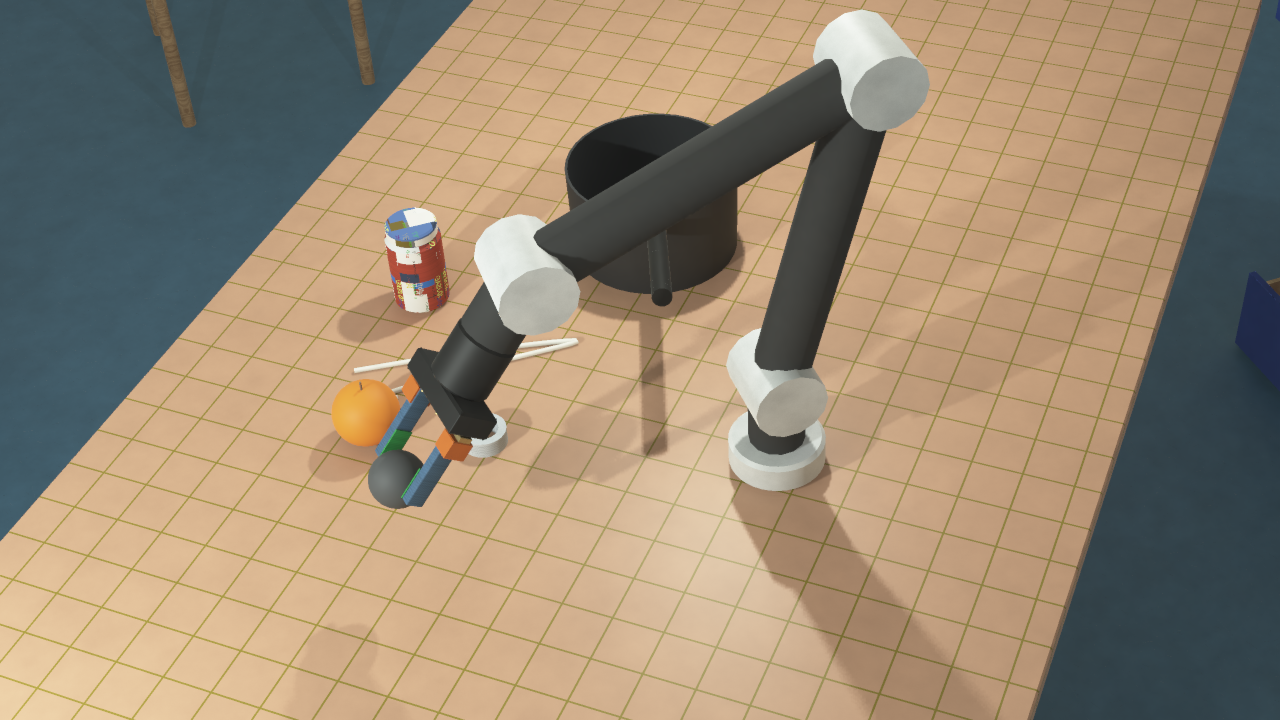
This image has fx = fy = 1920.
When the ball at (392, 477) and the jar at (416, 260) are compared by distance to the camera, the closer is the ball.
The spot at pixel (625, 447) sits 202 cm from the camera.
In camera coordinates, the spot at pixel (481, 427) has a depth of 177 cm.
